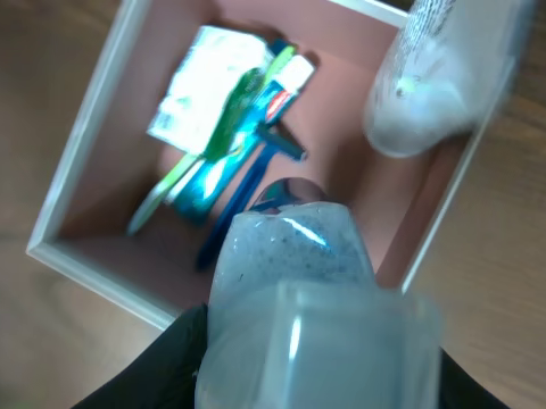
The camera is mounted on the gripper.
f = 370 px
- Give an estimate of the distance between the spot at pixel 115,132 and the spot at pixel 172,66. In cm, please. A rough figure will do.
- 6 cm
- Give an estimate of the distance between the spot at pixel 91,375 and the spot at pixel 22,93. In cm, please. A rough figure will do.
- 24 cm
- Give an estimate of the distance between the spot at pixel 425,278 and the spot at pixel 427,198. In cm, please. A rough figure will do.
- 7 cm
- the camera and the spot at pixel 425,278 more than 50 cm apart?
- no
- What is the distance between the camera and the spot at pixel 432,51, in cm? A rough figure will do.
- 15 cm
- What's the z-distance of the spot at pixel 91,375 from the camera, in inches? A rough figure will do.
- 12 in
